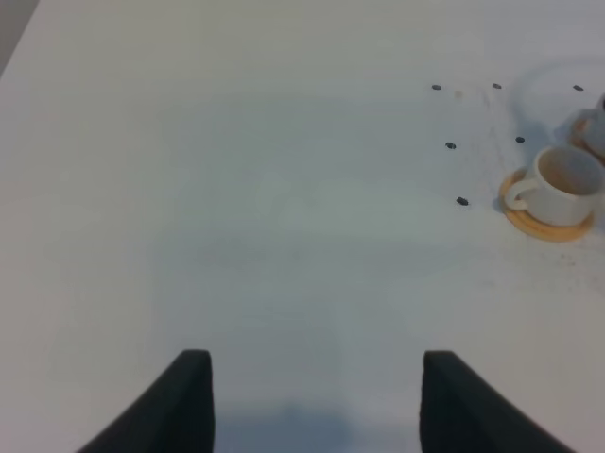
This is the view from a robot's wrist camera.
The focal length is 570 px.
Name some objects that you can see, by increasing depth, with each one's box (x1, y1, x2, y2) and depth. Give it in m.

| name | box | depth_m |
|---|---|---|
| white cup | [505, 146, 604, 226] | 0.410 |
| round wooden coaster | [499, 168, 595, 243] | 0.412 |
| round wooden coaster | [569, 118, 605, 165] | 0.459 |

